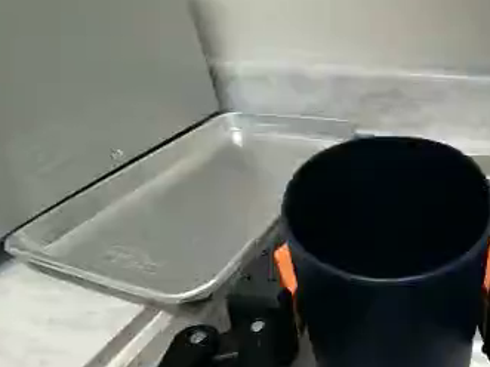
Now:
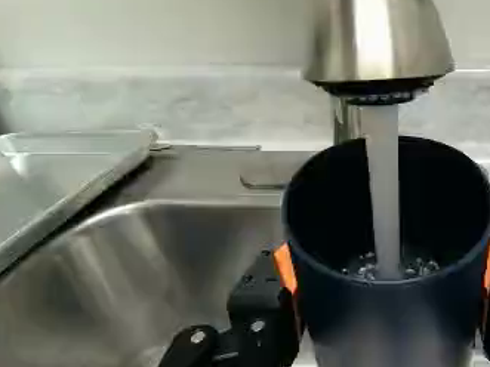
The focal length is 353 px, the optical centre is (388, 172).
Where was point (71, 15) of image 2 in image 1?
[296, 18]
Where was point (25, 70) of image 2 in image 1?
[249, 61]
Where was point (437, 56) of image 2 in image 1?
out of view
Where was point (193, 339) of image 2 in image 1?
on the gripper
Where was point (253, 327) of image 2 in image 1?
on the gripper
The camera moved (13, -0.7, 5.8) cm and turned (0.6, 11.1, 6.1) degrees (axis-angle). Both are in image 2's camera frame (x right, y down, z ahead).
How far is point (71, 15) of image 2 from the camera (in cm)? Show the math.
Match in image 1: (296, 18)
Lens distortion: too large to triangulate
Depth ≈ 41.7 cm
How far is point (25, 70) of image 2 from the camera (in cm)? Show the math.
Match in image 1: (249, 61)
Lens distortion: too large to triangulate
Depth ≈ 44.5 cm
